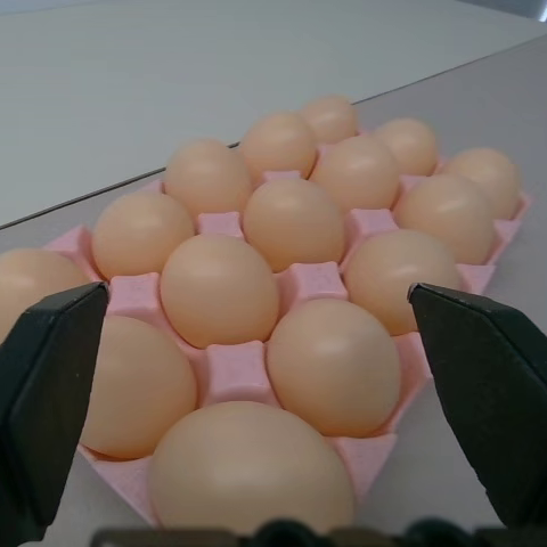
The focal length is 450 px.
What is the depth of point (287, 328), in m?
0.13
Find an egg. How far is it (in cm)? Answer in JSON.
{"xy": [241, 466], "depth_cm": 10.1}
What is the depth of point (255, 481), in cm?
10.0
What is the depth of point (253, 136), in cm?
21.5
